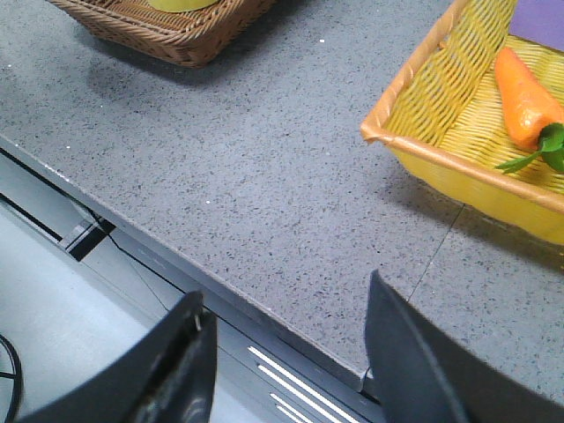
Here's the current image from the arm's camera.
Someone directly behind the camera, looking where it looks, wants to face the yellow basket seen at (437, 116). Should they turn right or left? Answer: Right
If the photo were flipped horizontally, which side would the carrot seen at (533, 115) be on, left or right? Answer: Left
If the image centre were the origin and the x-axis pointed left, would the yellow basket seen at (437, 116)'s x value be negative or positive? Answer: Negative
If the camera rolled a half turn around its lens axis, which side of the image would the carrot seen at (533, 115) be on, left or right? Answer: Left
